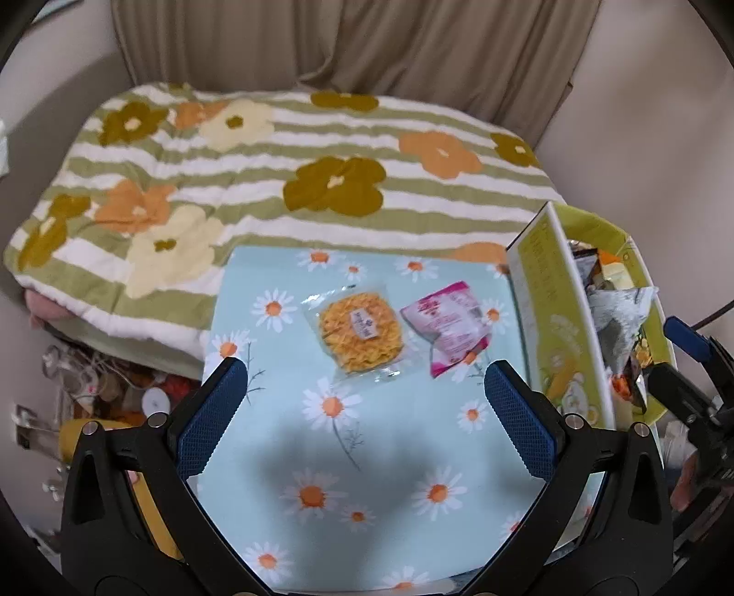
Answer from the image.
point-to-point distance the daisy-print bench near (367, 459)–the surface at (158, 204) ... 30 inches
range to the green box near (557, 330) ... 10 inches
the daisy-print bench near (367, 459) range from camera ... 10 inches
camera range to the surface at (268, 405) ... 10 inches
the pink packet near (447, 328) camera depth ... 12 inches
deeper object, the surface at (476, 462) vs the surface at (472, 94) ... the surface at (472, 94)
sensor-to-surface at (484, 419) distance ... 11 inches
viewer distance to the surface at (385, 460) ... 10 inches
